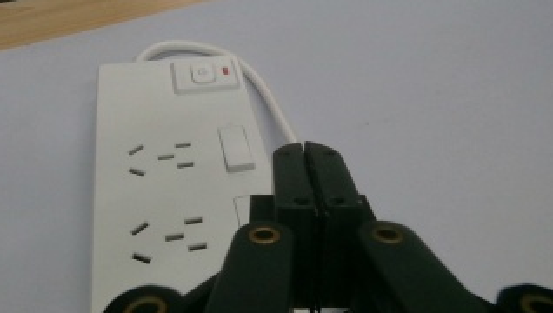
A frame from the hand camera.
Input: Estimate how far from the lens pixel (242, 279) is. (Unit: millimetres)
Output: 61 millimetres.
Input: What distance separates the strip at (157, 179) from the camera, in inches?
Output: 7.0 inches.
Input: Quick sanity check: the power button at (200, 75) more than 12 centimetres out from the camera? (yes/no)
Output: Yes.
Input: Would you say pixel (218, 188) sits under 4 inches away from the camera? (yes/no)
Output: No.
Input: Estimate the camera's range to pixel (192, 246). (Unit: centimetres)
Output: 16.1 centimetres.
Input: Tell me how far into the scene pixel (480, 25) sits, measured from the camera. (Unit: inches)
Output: 13.8 inches.
